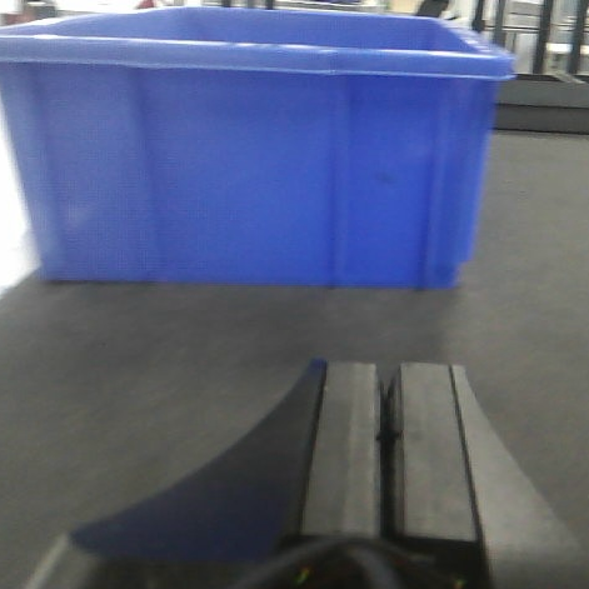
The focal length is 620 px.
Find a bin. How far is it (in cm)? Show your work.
Location: (196, 144)
Opposite edges: (13, 141), (485, 151)
Size in the image = √((485 − 13)² + (151 − 141)²) = 472 px
Physical size ≈ 30.5 cm
Distance = focal length × physical size ÷ size in the image = 620 × 30.5 ÷ 472 = 40.1 cm
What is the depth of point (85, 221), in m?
0.422
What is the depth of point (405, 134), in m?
0.405
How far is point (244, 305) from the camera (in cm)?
42.8
